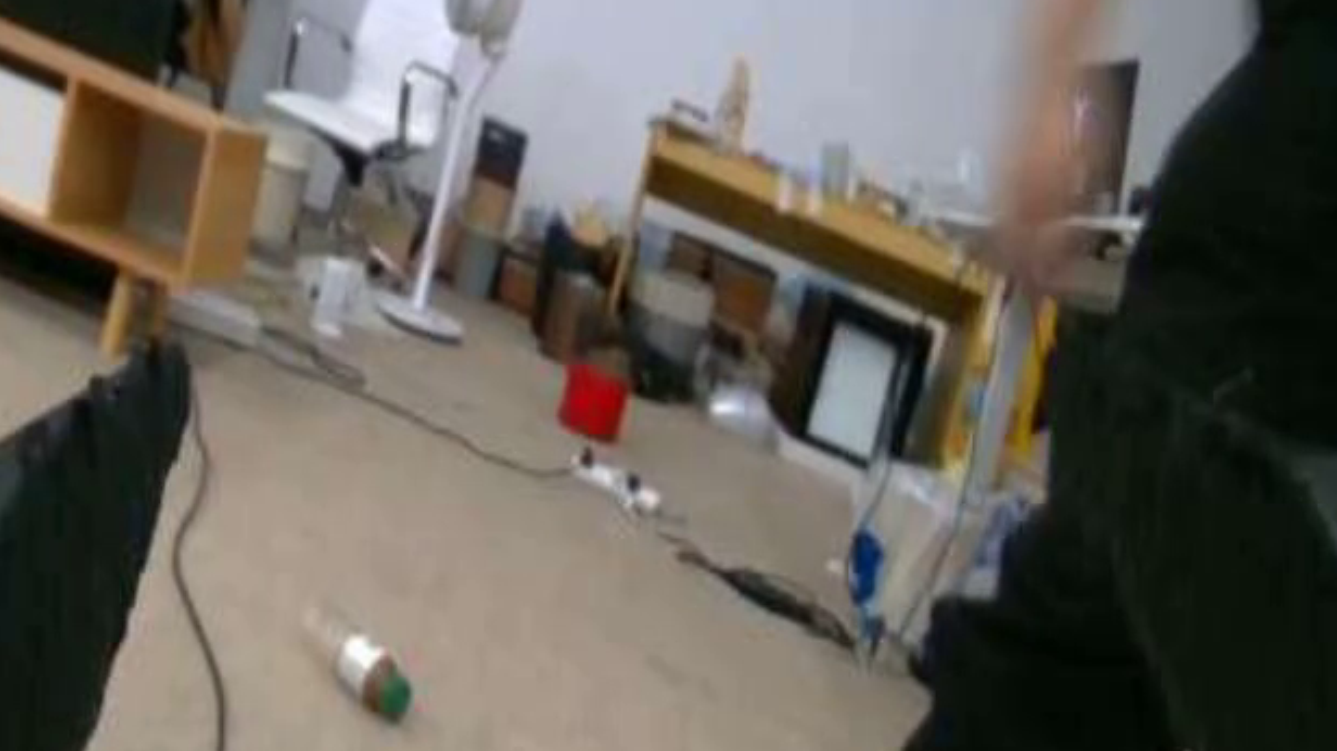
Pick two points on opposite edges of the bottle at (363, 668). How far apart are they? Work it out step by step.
Actual span ≈ 17.2 cm
Edges: (304, 617), (409, 708)
Span in the image = sqrt((409 - 304)^2 + (708 - 617)^2) = 139 px
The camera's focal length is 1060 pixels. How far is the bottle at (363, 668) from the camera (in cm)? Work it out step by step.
Depth = focal length * actual span / span in the image = 1060 * 17.2 / 139 = 131.2 cm
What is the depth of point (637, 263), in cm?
412.7
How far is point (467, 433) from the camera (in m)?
2.44
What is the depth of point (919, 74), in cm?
463.0
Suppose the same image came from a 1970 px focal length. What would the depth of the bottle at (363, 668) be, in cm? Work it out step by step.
Depth = focal length * actual span / span in the image = 1970 * 17.2 / 139 = 243.8 cm
